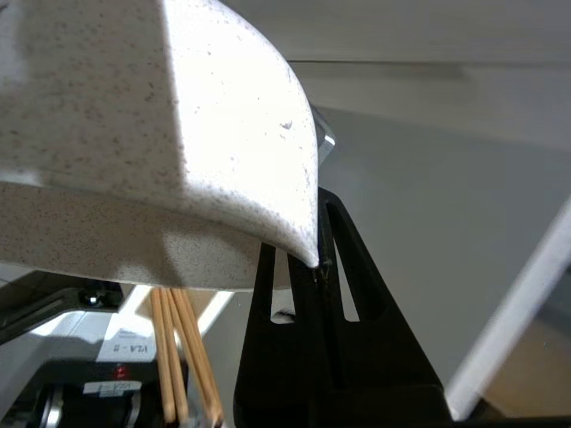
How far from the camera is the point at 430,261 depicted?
26.2 cm

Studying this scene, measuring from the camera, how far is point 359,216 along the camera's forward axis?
12.50 inches

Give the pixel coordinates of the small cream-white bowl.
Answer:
(93, 148)

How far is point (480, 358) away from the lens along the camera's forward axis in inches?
8.62

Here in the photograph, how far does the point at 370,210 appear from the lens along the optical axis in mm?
312

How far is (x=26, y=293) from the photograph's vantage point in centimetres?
69.3
